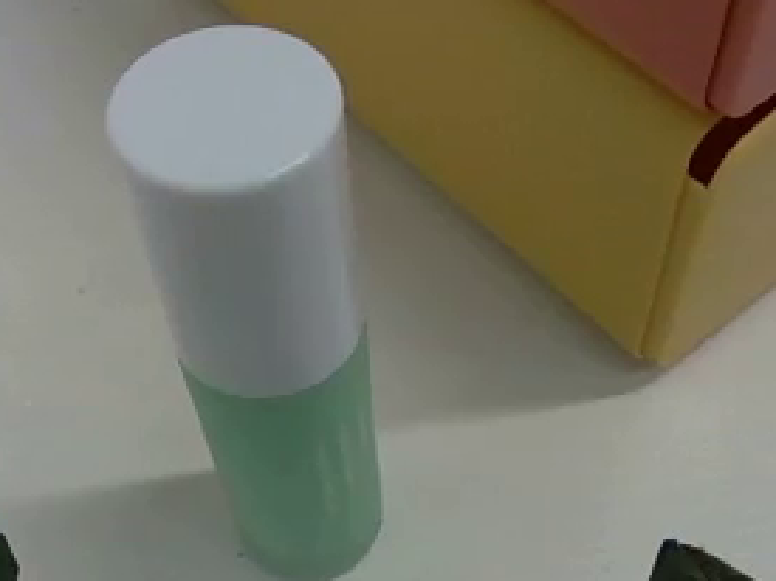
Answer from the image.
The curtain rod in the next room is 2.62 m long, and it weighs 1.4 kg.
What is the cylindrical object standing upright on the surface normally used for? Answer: Holding a liquid or similar product
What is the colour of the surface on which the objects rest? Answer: The surface is off-white.
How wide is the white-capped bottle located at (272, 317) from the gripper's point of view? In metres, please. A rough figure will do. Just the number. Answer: 0.03
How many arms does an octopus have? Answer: An octopus has eight arms.
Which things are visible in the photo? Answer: The photo shows a green and white cylindrical container, a yellow and pink box-like object, a pale surface, and dark gripper tips at the lower edge.
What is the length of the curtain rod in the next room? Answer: The curtain rod is 2.62 m long.
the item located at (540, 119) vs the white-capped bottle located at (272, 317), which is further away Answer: item located at (540, 119)
